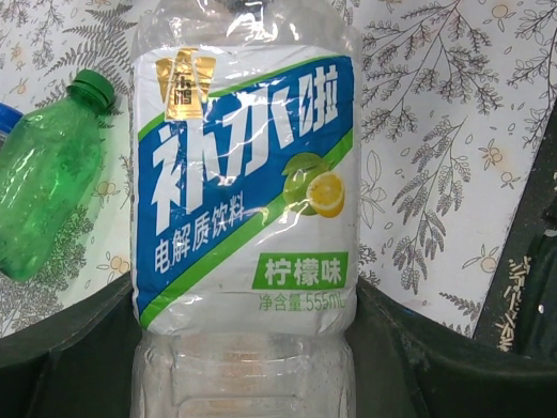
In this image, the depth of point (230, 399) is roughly 10 centimeters.
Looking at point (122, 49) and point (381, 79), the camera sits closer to point (381, 79).
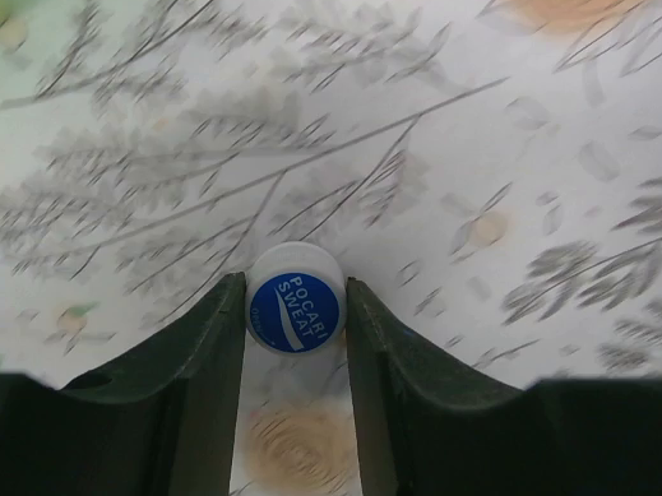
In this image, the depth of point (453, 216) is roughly 15 centimeters.
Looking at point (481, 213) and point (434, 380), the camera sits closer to point (434, 380).
